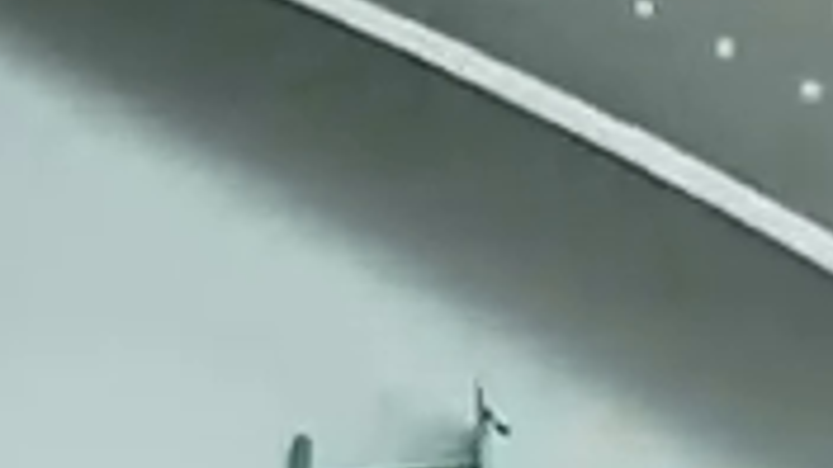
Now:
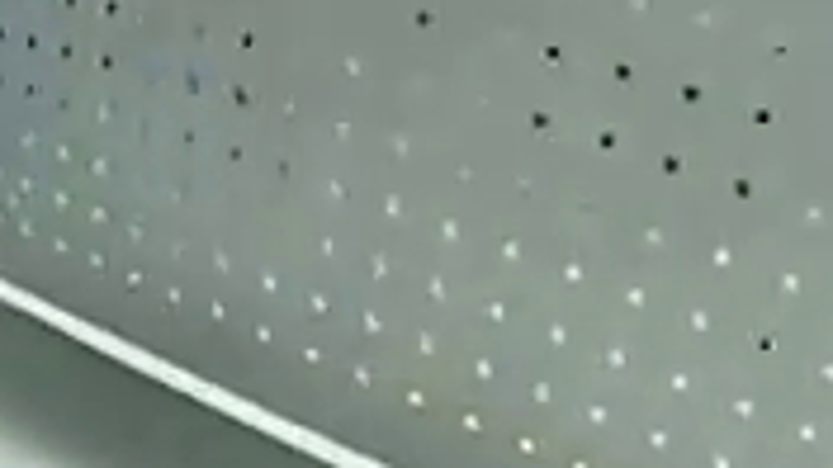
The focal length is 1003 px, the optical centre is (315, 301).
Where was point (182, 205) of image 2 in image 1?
out of view
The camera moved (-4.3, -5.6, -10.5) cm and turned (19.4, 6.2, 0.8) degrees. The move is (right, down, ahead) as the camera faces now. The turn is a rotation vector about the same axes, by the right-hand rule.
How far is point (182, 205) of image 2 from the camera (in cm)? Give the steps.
In image 1: out of view, so can't triangulate
Estimated depth ≈ 45.2 cm
